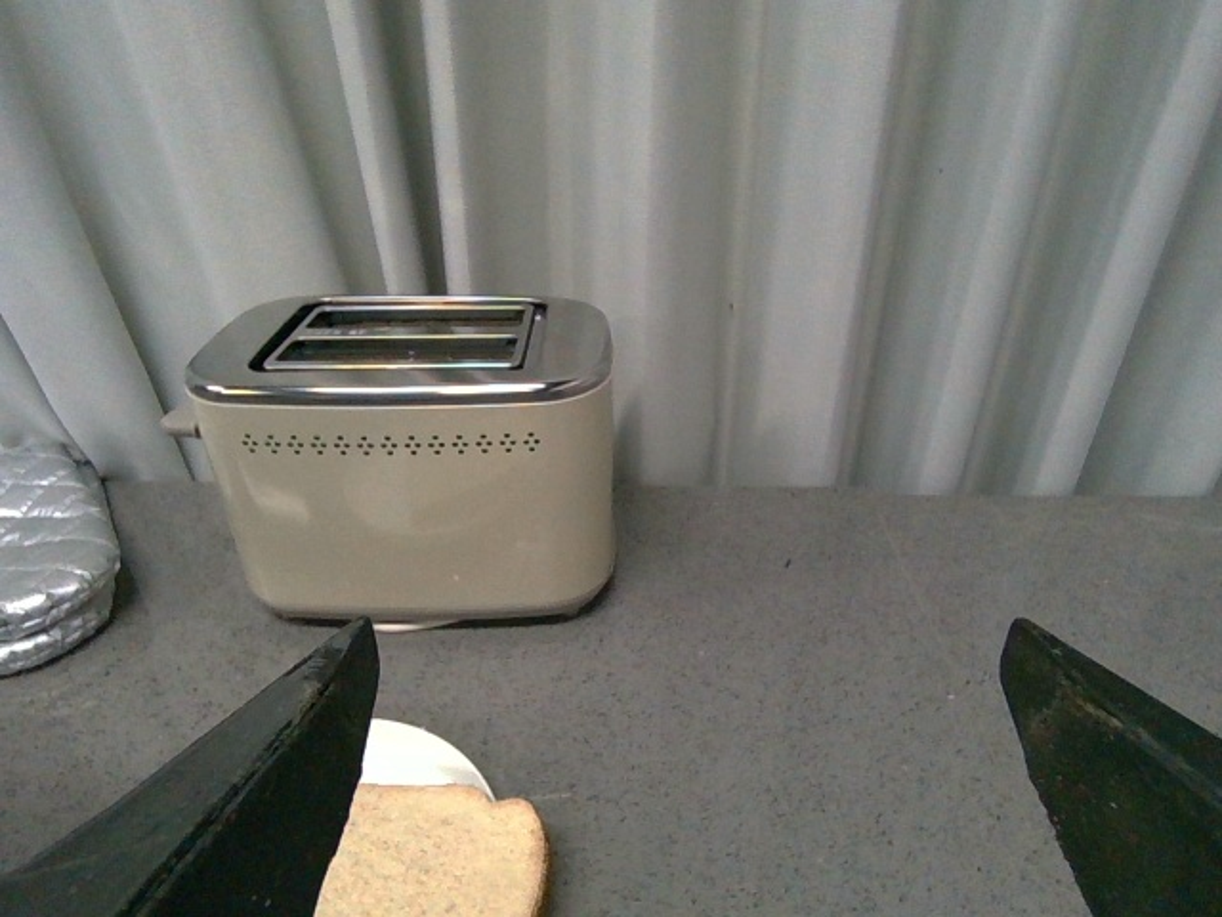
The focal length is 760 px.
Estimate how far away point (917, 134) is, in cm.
55.3
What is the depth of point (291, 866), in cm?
7.8
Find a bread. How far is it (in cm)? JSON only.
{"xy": [430, 851], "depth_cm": 34.9}
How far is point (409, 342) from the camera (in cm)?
47.0
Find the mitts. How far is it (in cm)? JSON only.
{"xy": [48, 553], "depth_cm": 50.9}
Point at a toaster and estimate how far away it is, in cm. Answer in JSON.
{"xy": [409, 459], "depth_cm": 43.5}
